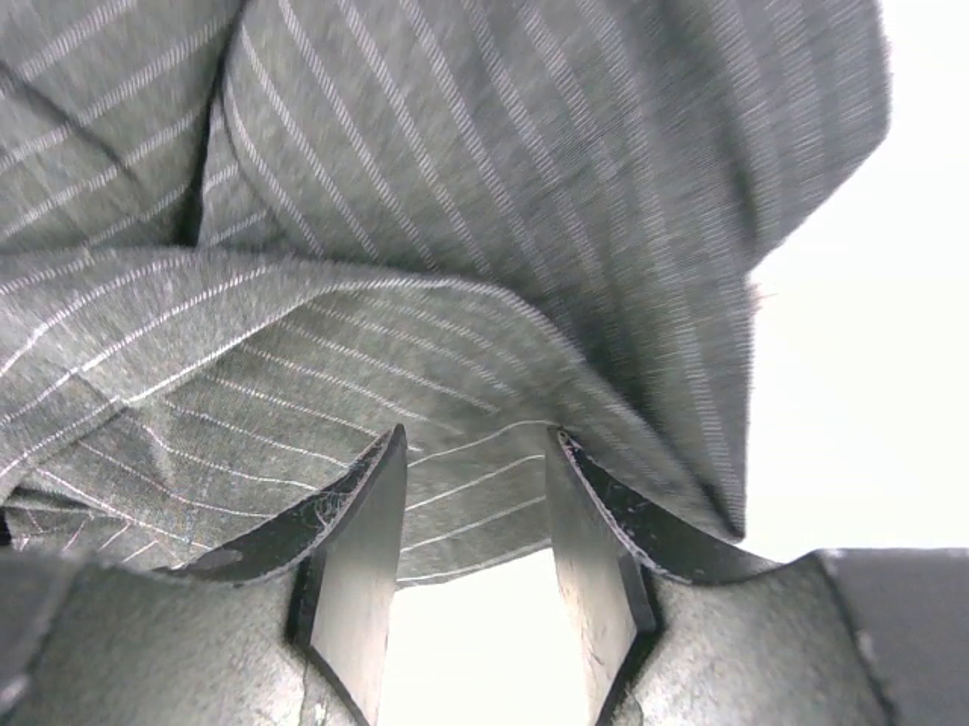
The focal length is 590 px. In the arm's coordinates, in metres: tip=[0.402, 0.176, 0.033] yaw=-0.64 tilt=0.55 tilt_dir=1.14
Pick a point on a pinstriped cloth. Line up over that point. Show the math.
Pinstriped cloth: pixel (305, 226)
Going straight down, the gripper lands at: (478, 431)
Gap right in the image ≈ -0.042 m
Gap up in the image ≈ 0.053 m
Image right, in the arm's axes = (cos(yaw), sin(yaw)) = (cos(-0.64), sin(-0.64)) = (0.802, -0.597)
Image up, in the arm's axes = (-sin(yaw), cos(yaw)) = (0.597, 0.802)
Move = gap right × image right + gap up × image up = -0.042 × (0.802, -0.597) + 0.053 × (0.597, 0.802) = (-0.002, 0.068) m
Target = tip + move = (0.402, 0.176) + (-0.002, 0.068) = (0.400, 0.244) m
Distance to move = √((-0.002)² + 0.068²) = 0.068 m
Lined up before moving (within 0.02 m)? 0.068 ≥ 0.02, so no
